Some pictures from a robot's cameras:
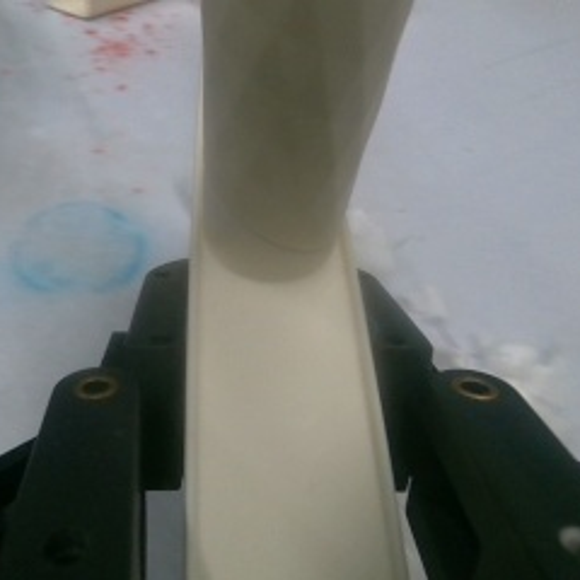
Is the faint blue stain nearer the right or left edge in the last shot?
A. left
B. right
A
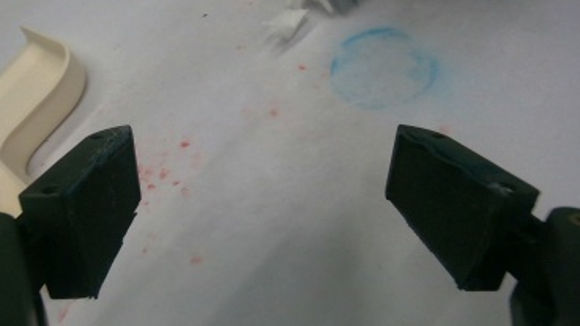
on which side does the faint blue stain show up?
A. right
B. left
A
